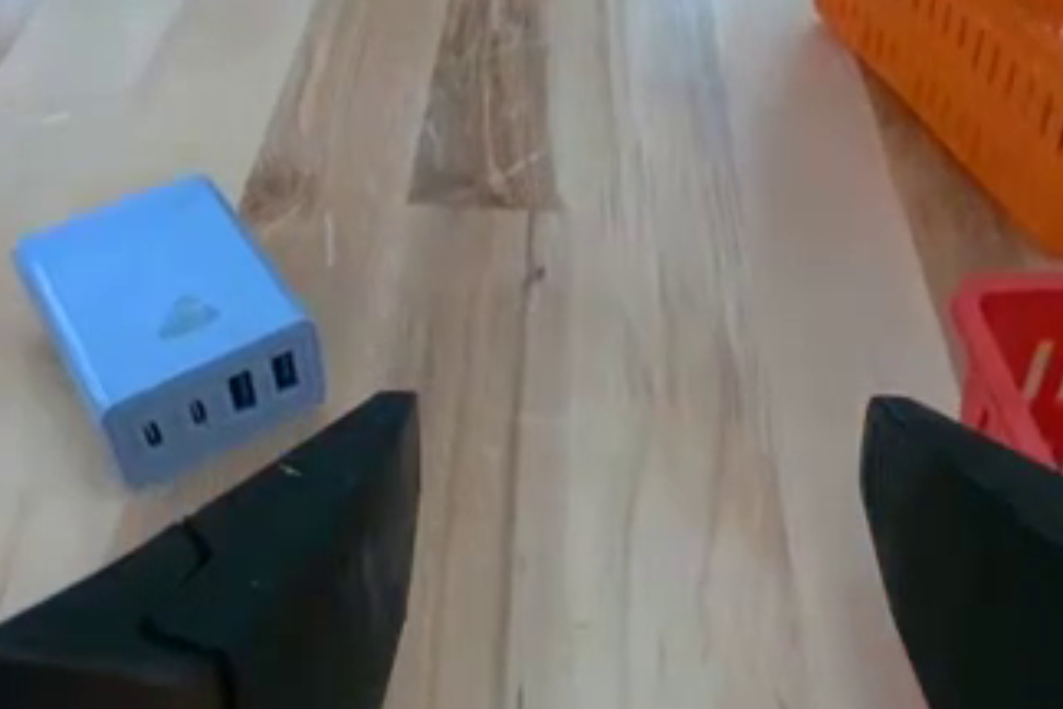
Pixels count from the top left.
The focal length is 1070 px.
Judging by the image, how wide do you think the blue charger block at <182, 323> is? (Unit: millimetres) 44
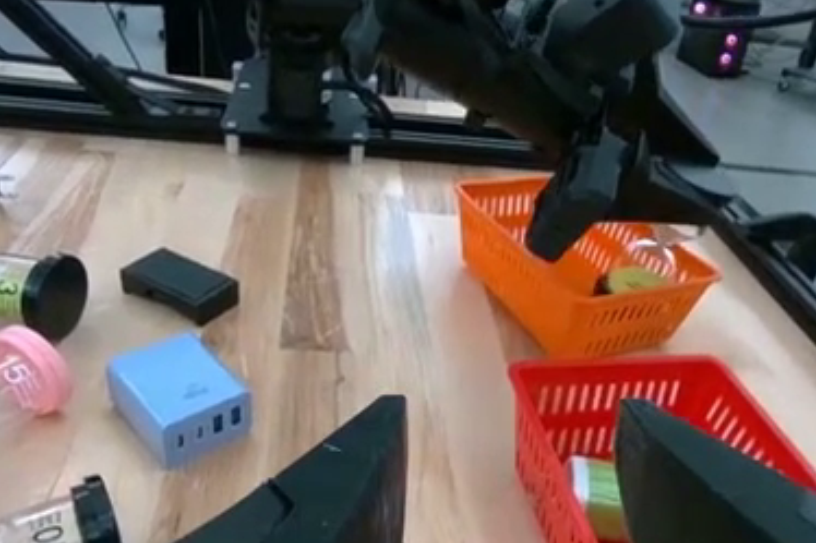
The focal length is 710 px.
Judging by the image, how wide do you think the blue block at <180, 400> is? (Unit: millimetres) 49
